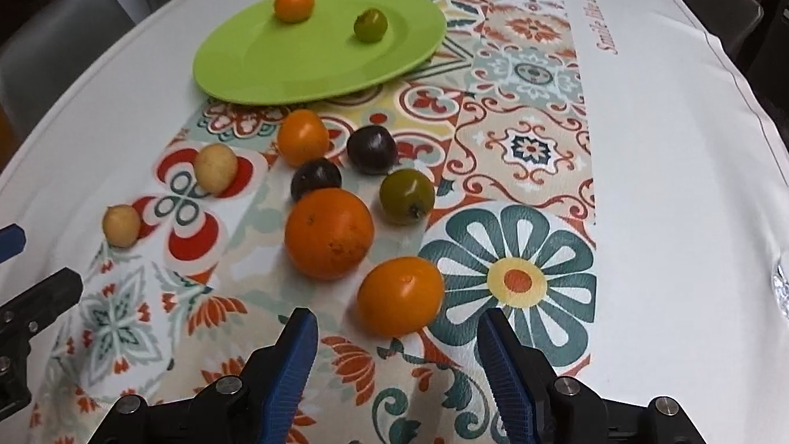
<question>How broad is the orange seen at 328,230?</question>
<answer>4.1 centimeters or so.</answer>
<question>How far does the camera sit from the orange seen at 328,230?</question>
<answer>Somewhere near 14.8 centimeters.</answer>
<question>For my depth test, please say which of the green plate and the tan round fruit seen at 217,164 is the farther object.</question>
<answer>The green plate is the more distant one.</answer>
